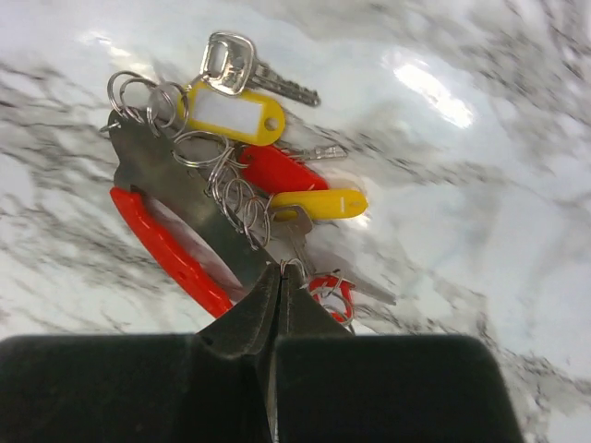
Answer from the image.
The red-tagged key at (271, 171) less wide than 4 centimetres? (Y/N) Y
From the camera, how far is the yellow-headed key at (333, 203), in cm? 17.2 centimetres
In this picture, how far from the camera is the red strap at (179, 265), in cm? 19.4 centimetres
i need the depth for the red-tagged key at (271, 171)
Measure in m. 0.171 metres
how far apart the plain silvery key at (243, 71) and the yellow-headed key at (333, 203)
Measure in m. 0.071 metres
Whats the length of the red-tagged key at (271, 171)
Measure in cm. 3.4 centimetres
